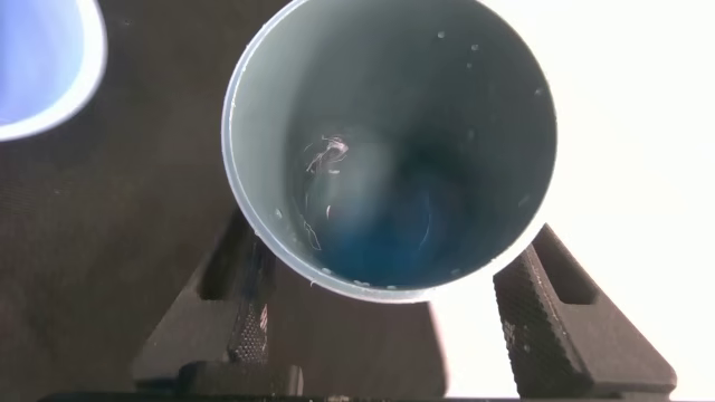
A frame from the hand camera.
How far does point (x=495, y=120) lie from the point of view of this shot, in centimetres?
10.1 centimetres.

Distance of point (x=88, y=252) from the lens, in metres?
0.216 metres.

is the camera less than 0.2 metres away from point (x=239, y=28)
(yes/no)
No.

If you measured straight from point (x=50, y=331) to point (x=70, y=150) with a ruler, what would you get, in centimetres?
10.4 centimetres.

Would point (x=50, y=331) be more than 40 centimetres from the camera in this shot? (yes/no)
No.

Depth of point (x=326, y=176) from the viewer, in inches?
5.8 inches.

